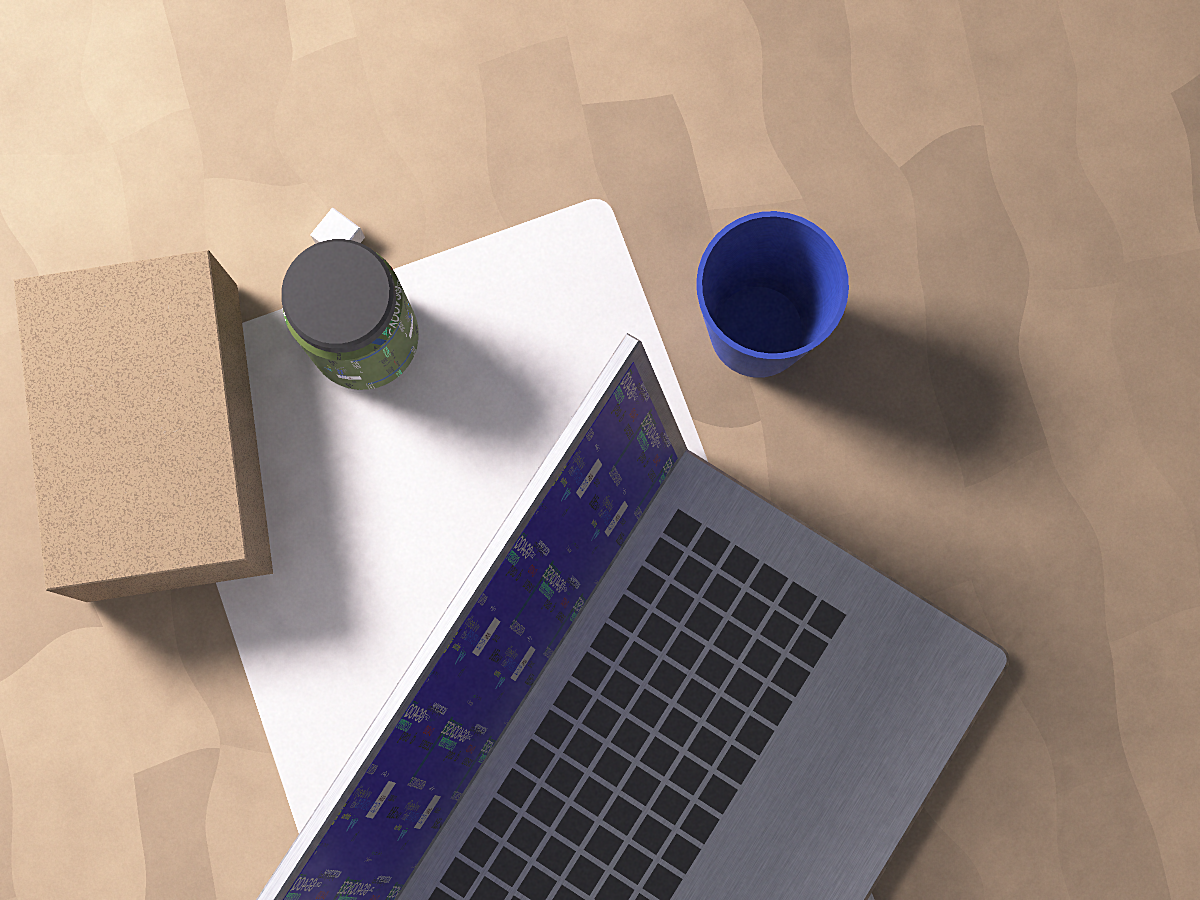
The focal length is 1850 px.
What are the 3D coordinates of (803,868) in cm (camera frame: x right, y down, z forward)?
(11.1, 22.9, 101.2)

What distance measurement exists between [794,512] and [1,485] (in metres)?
0.455

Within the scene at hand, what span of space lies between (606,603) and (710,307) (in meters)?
0.175

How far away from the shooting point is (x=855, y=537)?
1.054m

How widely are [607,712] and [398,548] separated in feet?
0.497

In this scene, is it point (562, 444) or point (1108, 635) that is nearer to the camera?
point (562, 444)

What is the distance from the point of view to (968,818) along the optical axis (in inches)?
40.47

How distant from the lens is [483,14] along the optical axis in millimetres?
1108

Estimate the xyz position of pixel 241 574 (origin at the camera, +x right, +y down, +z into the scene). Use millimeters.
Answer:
(-200, 70, 1035)

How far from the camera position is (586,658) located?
3.383 feet

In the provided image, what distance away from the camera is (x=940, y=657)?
103.0cm

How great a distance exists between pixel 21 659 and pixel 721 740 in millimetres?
397

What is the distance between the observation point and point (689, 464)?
1.049 metres

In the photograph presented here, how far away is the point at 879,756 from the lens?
1.022 m

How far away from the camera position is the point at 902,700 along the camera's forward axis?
1.026m
